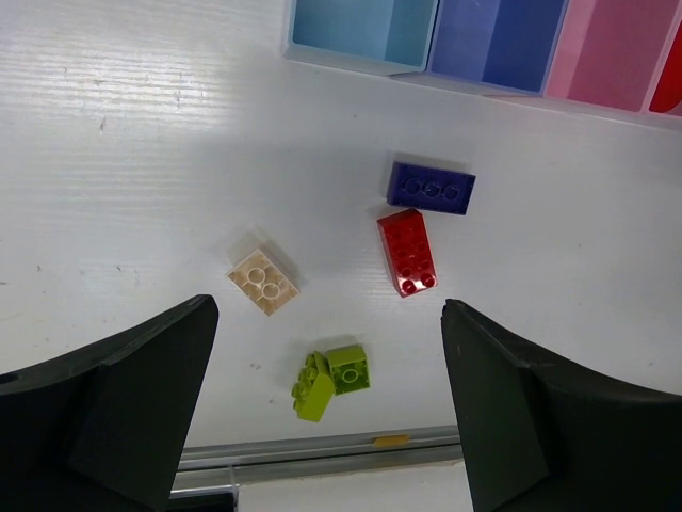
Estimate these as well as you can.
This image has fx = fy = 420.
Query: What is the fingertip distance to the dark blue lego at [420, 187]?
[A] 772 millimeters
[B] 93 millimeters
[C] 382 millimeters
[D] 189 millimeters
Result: [D] 189 millimeters
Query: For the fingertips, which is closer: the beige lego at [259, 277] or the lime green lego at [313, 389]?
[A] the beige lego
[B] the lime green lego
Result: [A] the beige lego
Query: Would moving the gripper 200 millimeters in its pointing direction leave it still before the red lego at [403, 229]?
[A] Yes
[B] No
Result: [B] No
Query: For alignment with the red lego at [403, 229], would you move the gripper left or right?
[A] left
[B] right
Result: [B] right
